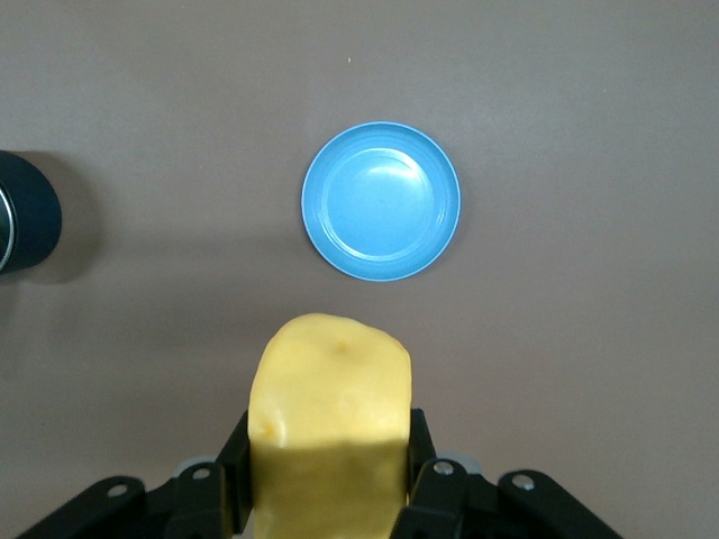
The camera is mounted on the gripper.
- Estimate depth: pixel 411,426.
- about 14.0 cm
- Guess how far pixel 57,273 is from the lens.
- about 59.5 cm
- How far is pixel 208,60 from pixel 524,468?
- about 70.6 cm
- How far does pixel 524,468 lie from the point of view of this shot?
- about 63.4 cm
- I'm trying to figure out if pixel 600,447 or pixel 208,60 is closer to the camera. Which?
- pixel 208,60
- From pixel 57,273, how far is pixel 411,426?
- about 63.2 cm
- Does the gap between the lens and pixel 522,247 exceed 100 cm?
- nope
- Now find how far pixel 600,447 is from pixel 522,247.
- about 32.2 cm
